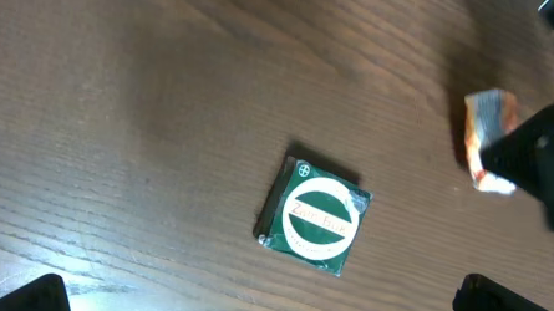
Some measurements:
**Question:** distance camera the surface at column 204, row 23
Report lengths in centimeters. A rough figure will do.
**Answer:** 27 cm

**Question:** distance from camera to the surface at column 259, row 0 (centimeters)? A rough figure will do.
**Answer:** 28 cm

**Question:** Okay, the surface at column 64, row 187 versus the surface at column 321, row 81: which one's closer to the camera?
**Answer:** The surface at column 64, row 187

**Question:** How far away from the viewer does the surface at column 349, row 208 sit (centimeters)? A rough figure will do.
**Answer:** 28 cm

